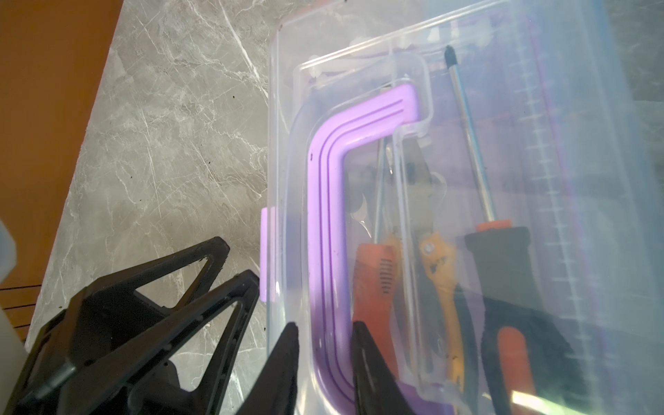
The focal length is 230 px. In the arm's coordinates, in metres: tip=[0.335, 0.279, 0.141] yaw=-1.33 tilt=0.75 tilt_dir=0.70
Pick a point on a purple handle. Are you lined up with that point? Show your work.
Purple handle: at (327, 201)
Going straight down, the gripper lands at: (324, 332)
Gap right in the picture ≈ 0.001 m
Gap up in the picture ≈ 0.052 m
Picture right, in the arm's axes = (cos(yaw), sin(yaw)) = (cos(-1.33), sin(-1.33)) = (0.238, -0.971)
Picture up, in the arm's axes = (-sin(yaw), cos(yaw)) = (0.971, 0.238)
Move = gap right × picture right + gap up × picture up = 0.001 × (0.238, -0.971) + 0.052 × (0.971, 0.238) = (0.051, 0.011) m
New position = tip + move = (0.335, 0.279) + (0.051, 0.011) = (0.386, 0.290) m
Length of the move = √(0.051² + 0.011²) = 0.052 m
Lined up (within 0.02 m)? 0.052 ≥ 0.02, so no
